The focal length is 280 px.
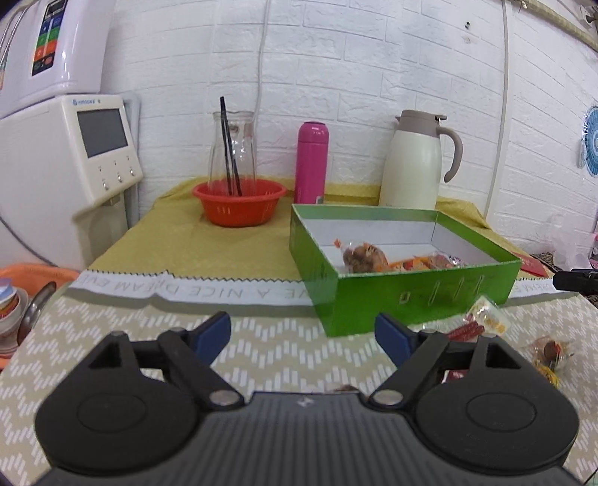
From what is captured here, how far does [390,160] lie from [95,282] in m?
0.59

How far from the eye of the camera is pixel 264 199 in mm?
467

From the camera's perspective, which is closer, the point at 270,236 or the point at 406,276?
the point at 406,276

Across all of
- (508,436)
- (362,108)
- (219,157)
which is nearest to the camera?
(508,436)

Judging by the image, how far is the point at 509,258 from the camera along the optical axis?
32.0 centimetres

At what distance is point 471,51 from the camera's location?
51.4 cm

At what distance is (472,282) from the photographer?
278 mm

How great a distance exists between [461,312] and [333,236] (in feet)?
0.75

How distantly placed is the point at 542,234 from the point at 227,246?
3.527ft

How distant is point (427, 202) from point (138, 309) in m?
0.56

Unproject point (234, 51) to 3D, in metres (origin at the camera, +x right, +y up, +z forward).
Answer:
(-0.166, 0.443, 0.495)

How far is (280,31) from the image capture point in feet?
1.59

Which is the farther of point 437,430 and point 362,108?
point 362,108

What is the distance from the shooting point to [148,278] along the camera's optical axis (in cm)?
31.5

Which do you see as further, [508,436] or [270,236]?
[270,236]

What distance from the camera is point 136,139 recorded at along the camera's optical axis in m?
0.54

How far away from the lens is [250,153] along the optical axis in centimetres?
49.9

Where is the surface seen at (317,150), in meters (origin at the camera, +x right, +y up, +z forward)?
(0.019, 0.195, 0.533)

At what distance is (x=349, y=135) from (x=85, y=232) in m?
0.62

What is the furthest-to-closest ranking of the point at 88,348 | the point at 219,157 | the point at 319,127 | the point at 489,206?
1. the point at 489,206
2. the point at 319,127
3. the point at 219,157
4. the point at 88,348

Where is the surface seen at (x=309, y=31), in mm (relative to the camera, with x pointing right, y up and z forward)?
(3, 489, 491)

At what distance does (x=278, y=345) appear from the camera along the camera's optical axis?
24.4 centimetres

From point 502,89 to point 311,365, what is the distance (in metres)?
0.86
